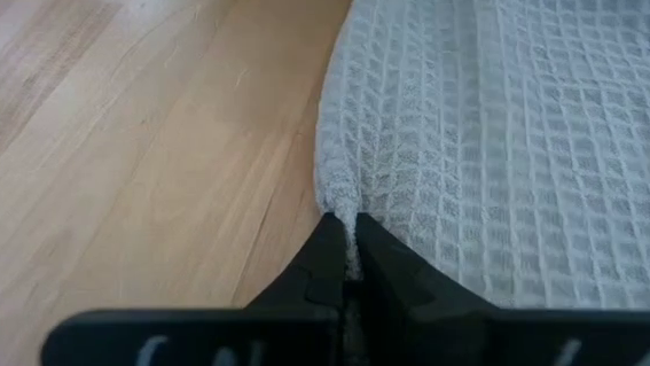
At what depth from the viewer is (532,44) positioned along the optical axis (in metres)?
0.15

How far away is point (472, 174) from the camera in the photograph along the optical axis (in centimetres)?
12.3

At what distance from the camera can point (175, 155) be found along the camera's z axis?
121 millimetres

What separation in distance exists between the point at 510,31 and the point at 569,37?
0.03 m

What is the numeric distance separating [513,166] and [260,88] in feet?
0.30

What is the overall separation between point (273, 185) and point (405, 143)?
1.78 inches

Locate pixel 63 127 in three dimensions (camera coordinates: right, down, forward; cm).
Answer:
(-9.0, -1.9, 12.5)

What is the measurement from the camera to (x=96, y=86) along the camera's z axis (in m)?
0.13

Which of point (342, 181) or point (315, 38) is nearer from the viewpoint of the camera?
point (342, 181)

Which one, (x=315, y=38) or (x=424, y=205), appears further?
(x=315, y=38)

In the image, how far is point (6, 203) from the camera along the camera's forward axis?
111 millimetres

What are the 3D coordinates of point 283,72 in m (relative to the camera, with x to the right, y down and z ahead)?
(-0.015, -0.041, 0.138)

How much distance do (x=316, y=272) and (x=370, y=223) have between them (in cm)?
3.1

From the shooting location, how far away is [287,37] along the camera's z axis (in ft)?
0.48

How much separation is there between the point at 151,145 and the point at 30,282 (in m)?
0.05

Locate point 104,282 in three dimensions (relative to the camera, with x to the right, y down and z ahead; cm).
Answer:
(-6.2, 2.8, 10.3)

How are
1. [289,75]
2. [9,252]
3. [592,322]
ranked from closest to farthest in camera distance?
[592,322] → [9,252] → [289,75]

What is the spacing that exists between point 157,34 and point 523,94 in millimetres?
141

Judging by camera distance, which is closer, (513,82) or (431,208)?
(431,208)

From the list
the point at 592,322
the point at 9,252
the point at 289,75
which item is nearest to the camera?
the point at 592,322

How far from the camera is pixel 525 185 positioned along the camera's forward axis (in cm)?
12.2

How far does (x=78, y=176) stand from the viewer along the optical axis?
0.12m

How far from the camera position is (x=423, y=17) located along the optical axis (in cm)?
15.2
